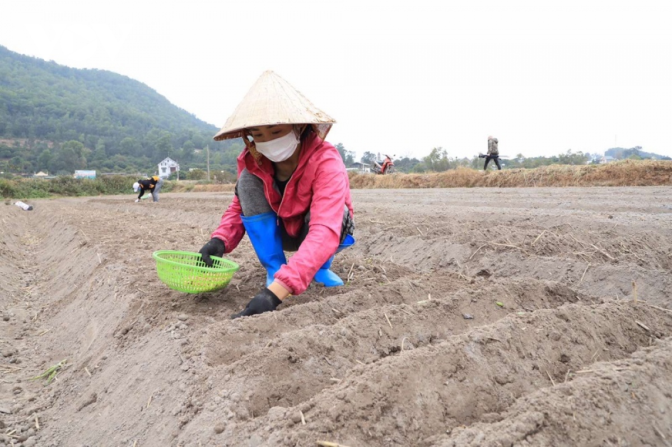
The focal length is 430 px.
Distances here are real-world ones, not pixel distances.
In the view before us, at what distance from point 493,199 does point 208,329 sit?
7.14 meters

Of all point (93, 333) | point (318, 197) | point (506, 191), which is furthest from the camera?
point (506, 191)

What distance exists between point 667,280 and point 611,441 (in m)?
1.79

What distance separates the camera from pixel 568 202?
6.50 meters

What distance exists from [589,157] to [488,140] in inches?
710

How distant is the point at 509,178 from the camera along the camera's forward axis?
40.5ft

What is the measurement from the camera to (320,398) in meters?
1.42

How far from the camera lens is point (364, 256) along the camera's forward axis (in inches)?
172

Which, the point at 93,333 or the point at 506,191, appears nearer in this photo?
the point at 93,333

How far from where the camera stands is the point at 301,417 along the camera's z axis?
1.33 m

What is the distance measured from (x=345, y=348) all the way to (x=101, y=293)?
7.31 feet

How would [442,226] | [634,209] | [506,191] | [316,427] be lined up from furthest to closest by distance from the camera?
[506,191], [634,209], [442,226], [316,427]

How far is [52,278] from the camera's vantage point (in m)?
4.79

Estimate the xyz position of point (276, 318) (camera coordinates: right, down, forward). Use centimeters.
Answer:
(-28, 46, 209)

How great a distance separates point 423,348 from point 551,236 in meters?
2.39

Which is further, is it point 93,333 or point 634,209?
point 634,209

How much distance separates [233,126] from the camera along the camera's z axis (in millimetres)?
2201

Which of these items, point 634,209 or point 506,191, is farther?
point 506,191

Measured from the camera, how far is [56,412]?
1945 millimetres

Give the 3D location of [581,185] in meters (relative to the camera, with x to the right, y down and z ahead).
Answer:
(6.06, -0.93, 10.73)

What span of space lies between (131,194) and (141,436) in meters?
31.0

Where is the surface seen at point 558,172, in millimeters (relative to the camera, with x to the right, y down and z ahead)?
(5876, -1353, 11477)

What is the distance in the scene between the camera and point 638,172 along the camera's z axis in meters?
10.1
